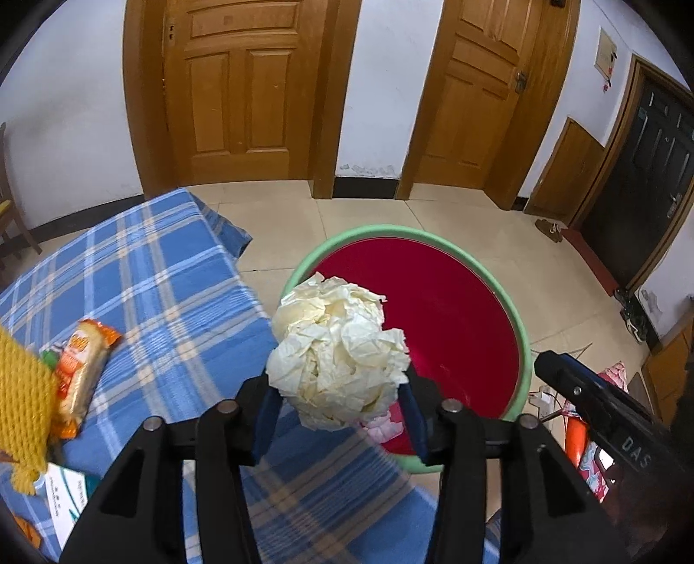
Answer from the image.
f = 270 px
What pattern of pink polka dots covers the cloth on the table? No polka dots; it is blue plaid
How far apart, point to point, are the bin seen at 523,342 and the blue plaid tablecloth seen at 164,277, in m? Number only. 0.336
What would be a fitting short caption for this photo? Gripper holding crumpled paper indoors
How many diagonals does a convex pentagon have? A convex pentagon has five diagonals.
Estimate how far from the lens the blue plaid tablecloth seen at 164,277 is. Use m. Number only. 0.196
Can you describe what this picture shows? A black gripper holds a crumpled ball of pale paper near a table and a round container in a tiled room with several doors.
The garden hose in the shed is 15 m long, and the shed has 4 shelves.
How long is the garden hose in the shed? 15 m
